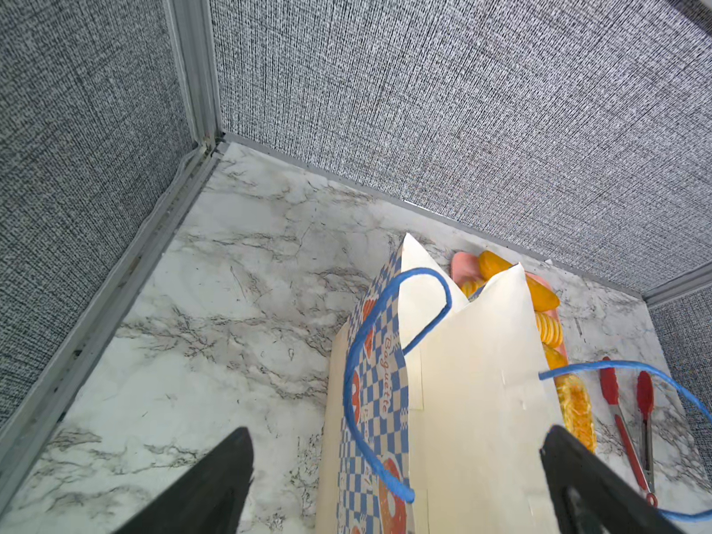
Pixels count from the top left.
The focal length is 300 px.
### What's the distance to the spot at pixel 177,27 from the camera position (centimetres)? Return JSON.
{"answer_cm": 48.7}

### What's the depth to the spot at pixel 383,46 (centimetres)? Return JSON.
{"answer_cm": 46.8}

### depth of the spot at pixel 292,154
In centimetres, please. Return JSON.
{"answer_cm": 63.6}

